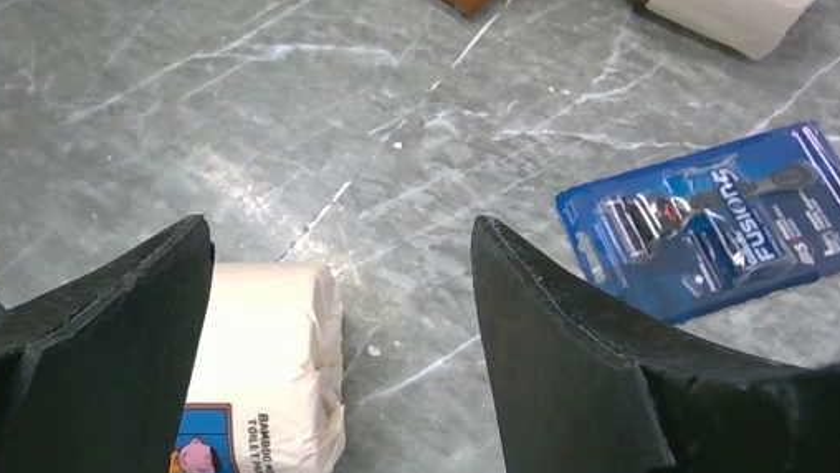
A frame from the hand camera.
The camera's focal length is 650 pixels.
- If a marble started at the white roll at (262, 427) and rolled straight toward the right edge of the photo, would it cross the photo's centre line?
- Yes
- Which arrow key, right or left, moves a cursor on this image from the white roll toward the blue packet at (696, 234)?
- Right
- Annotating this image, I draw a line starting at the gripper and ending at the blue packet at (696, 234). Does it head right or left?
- Right
